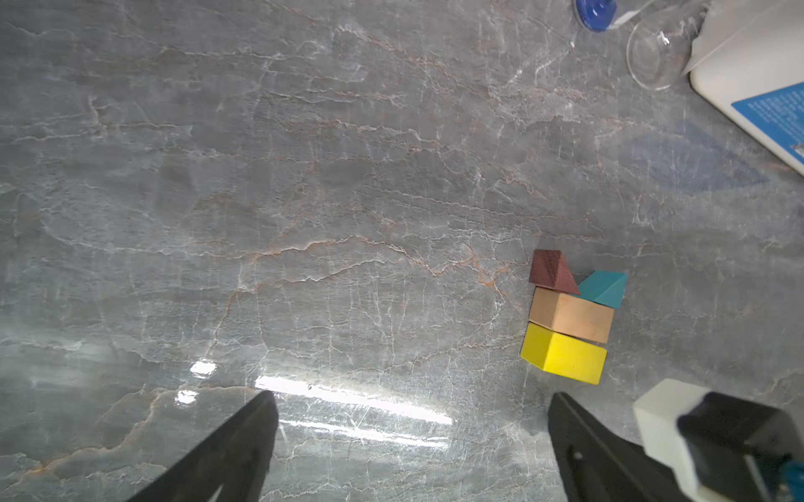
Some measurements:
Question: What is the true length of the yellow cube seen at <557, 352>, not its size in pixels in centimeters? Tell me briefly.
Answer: 6.5 cm or so.

